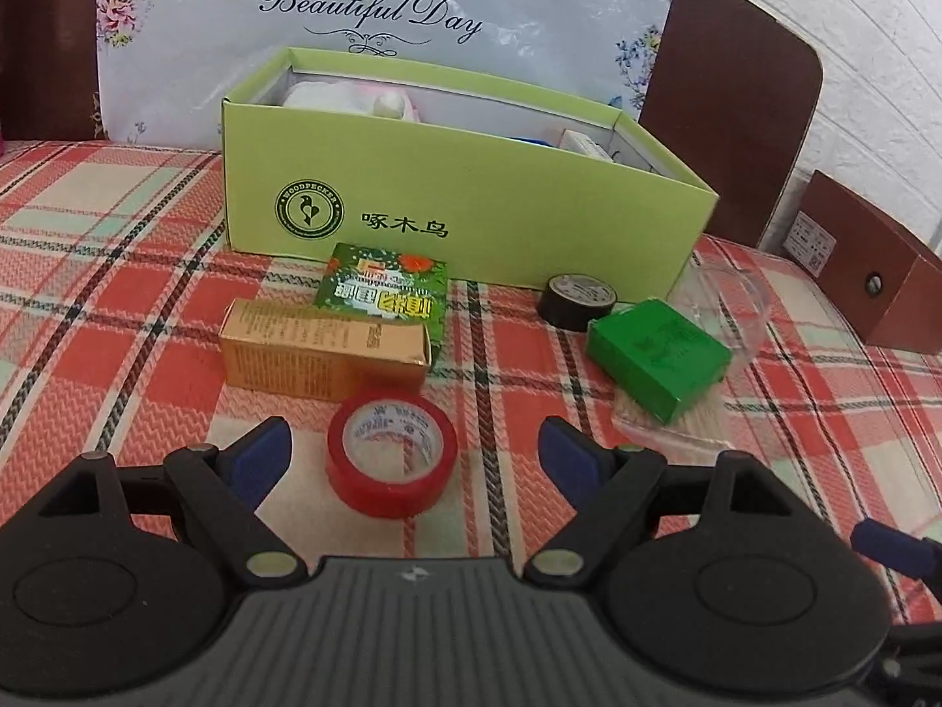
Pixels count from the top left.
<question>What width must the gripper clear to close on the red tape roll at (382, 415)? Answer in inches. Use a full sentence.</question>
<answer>The real width of the red tape roll at (382, 415) is roughly 1.8 inches.</answer>
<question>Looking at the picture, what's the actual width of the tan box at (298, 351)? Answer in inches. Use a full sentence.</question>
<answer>To fit around the tan box at (298, 351), the fingers should spread 1.4 inches.</answer>
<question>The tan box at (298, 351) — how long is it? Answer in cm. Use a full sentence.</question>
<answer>End to end, the tan box at (298, 351) spans about 8.1 centimetres.</answer>
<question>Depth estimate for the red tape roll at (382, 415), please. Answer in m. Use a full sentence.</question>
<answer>Relative to the camera, the red tape roll at (382, 415) sits at a depth of 0.180 metres.</answer>
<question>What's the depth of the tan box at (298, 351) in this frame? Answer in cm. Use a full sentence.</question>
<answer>The tan box at (298, 351) is at a depth of 17.8 centimetres.</answer>
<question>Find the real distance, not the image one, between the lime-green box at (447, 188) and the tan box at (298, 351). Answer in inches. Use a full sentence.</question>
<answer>The distance from the lime-green box at (447, 188) to the tan box at (298, 351) is 4.5 inches.</answer>
